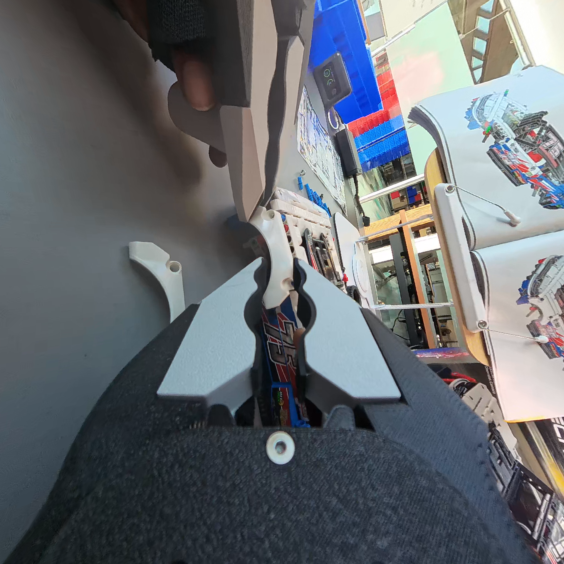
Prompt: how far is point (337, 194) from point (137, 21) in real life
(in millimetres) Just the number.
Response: 375

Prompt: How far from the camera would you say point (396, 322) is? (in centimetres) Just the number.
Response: 413.1

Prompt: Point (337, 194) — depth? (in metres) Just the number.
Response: 0.452

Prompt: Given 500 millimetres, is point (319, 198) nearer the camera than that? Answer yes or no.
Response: yes

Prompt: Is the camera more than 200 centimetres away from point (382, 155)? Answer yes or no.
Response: yes

